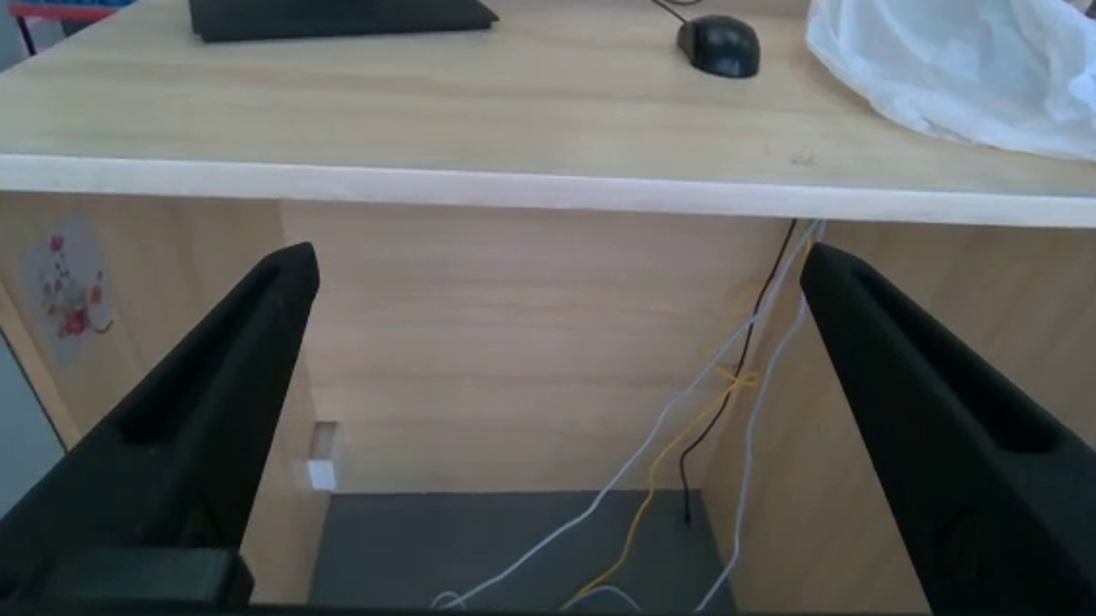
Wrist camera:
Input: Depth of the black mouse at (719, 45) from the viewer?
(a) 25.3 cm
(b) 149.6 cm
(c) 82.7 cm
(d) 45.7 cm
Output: d
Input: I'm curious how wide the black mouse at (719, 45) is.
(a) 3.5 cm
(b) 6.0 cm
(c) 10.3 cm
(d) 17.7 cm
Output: b
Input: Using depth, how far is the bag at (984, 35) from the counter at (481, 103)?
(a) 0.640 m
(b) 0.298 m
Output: b
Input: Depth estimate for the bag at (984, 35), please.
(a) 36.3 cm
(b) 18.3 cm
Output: a
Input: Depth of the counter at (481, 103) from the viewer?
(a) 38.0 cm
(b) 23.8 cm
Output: a
